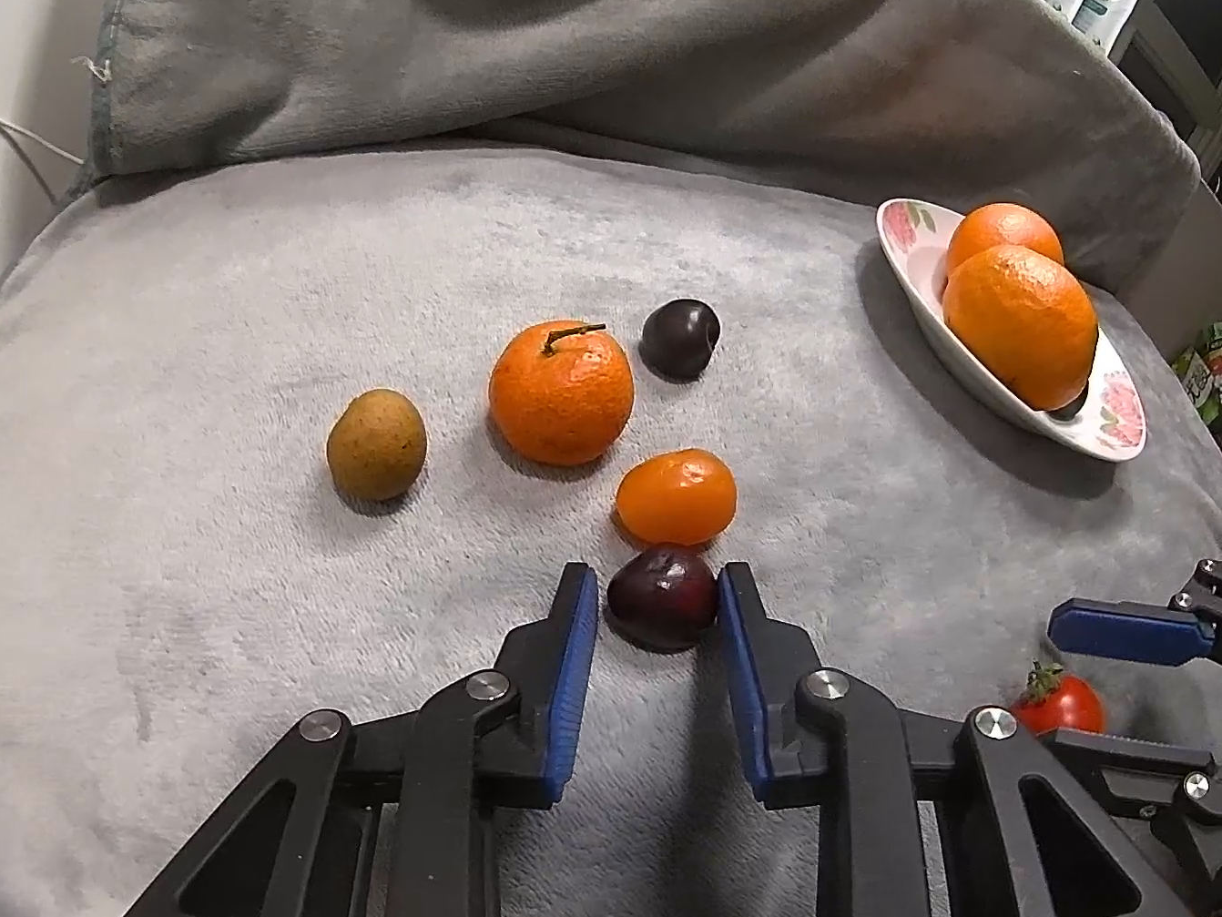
Which is closer to the camera if you compare the dark plum at (666, 593) and the floral plate at (1105, 428)? the dark plum
Before the grasp: does the dark plum at (666, 593) fit within a 1 centimeter grip aperture? Answer yes or no. no
What's the distance to the smaller mandarin at (680, 498) from the camera position? 12.7 centimeters
